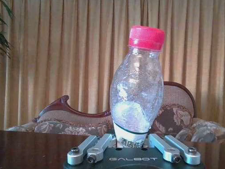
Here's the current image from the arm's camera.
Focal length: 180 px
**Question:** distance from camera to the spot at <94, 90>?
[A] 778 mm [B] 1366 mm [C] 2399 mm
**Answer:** [C] 2399 mm

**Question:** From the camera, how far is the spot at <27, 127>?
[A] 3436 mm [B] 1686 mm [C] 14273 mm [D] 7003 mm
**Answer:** [B] 1686 mm

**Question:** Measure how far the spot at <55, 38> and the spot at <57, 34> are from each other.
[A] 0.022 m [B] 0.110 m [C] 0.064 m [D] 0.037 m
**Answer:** [C] 0.064 m

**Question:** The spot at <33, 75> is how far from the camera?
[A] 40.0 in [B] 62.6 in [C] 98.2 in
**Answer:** [C] 98.2 in

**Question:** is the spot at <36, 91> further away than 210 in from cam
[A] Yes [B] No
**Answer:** [B] No

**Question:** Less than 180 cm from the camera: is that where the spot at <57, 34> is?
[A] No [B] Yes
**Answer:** [A] No

